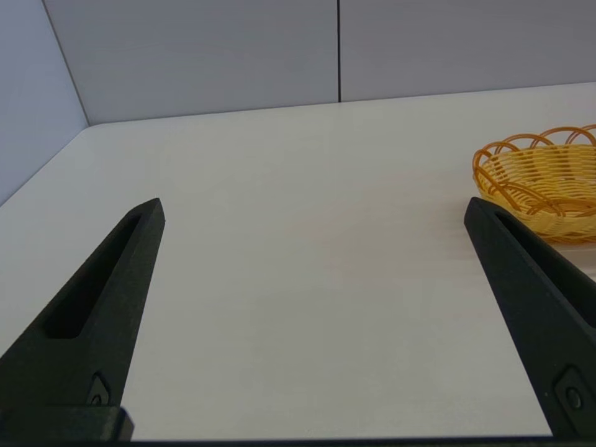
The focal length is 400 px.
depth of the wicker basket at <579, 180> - 354 millimetres.
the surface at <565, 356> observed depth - 78 millimetres.
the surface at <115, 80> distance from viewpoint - 601 millimetres.
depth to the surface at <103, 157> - 527 millimetres.
